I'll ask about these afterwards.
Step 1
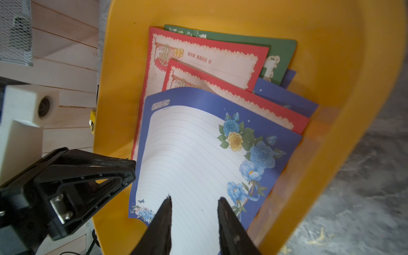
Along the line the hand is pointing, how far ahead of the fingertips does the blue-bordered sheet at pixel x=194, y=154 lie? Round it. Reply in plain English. Looks like 3 inches.
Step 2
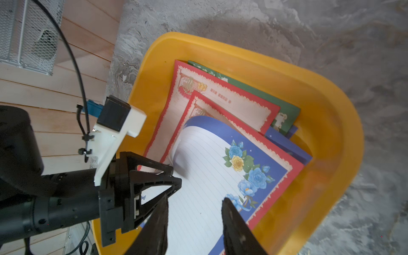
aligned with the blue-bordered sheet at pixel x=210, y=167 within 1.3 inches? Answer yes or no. no
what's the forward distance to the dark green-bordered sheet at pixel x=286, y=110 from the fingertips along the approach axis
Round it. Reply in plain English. Approx. 3 inches.
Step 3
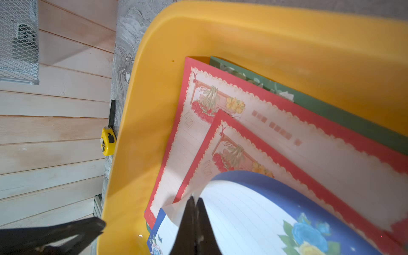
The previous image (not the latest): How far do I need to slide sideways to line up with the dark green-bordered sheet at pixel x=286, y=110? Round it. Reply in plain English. Probably 4 inches right.
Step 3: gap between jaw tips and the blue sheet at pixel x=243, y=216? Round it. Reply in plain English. Something like 2 inches.
